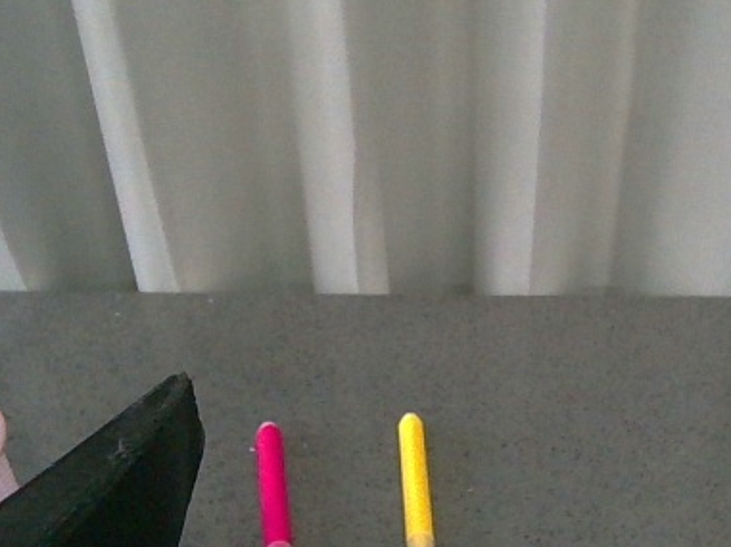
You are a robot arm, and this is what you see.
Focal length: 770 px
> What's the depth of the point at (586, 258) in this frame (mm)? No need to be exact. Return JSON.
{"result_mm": 664}
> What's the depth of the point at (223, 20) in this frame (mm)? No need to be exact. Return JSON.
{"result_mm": 582}
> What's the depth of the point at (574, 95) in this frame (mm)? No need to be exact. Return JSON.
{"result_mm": 565}
